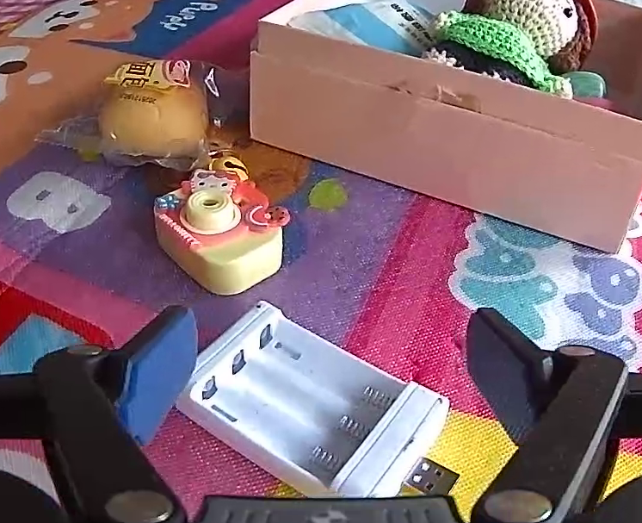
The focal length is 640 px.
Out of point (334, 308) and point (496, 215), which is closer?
point (334, 308)

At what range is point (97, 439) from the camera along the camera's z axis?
0.07 metres

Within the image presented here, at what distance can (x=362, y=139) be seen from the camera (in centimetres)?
30.6

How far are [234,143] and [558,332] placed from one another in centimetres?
19.2

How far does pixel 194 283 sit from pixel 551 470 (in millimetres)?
205

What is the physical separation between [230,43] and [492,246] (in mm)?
259

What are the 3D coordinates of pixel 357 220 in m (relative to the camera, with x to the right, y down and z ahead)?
(0.017, -0.019, 0.292)

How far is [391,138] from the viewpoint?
298 mm

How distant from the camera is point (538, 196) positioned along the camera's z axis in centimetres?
27.8

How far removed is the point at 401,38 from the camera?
1.012ft

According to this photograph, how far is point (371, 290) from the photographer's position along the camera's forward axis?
0.848ft

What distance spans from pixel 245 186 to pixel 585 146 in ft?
0.48

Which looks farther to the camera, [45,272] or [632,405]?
[45,272]

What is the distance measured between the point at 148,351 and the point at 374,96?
0.702 ft

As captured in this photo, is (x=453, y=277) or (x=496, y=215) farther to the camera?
(x=496, y=215)

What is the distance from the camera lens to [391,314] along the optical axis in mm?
248

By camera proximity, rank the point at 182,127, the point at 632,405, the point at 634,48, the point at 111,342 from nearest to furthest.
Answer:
the point at 632,405 → the point at 111,342 → the point at 182,127 → the point at 634,48

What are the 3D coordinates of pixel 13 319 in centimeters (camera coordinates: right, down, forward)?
(-12.0, 2.6, 23.2)

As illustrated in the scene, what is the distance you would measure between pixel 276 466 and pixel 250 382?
0.03 m

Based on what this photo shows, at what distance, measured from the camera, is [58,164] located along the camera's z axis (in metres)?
0.31

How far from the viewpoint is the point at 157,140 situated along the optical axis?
0.937ft

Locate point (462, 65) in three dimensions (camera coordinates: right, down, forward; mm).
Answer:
(65, -88, 277)

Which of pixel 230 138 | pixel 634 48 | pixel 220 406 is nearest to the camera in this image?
pixel 220 406
